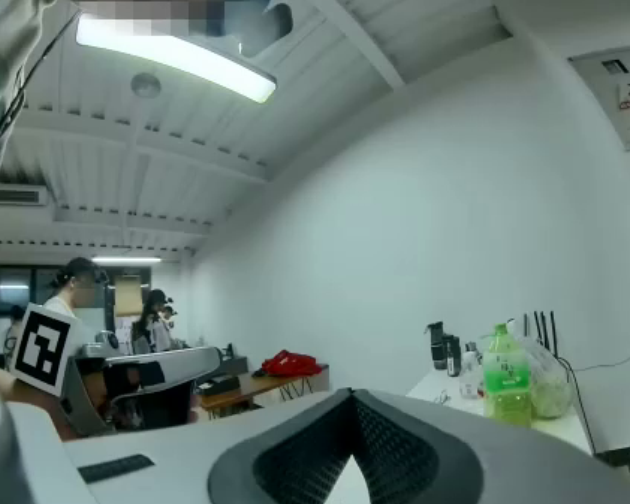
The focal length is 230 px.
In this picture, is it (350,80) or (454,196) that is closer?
(454,196)

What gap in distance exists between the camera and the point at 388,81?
1440mm

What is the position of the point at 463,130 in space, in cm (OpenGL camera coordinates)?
(86.3, 76.8, -112.6)

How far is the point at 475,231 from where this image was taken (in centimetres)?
103.9

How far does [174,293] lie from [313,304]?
3.90 m

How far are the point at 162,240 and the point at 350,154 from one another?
12.981 feet

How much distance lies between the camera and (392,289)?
1.37m

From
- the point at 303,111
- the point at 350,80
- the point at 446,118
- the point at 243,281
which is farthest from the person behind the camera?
the point at 243,281

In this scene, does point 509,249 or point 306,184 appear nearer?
point 509,249

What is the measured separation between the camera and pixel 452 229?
44.69 inches

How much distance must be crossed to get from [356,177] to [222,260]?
2.44 metres

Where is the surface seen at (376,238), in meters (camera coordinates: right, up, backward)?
(0.417, 0.097, -1.509)

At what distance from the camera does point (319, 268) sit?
187.5 centimetres

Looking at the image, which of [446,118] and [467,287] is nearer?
[467,287]

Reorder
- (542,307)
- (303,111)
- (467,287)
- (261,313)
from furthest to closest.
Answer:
(261,313) > (303,111) > (467,287) > (542,307)

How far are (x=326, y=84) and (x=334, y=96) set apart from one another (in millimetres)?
136

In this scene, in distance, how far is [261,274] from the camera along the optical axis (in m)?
2.51

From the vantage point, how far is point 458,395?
0.62m

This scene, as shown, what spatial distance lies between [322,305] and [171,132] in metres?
2.12

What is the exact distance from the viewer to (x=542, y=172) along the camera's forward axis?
78.3cm

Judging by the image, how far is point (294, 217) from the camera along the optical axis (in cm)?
218.6

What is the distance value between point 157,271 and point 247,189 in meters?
2.95

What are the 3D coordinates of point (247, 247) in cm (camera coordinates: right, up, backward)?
(-82.5, 6.1, -277.2)
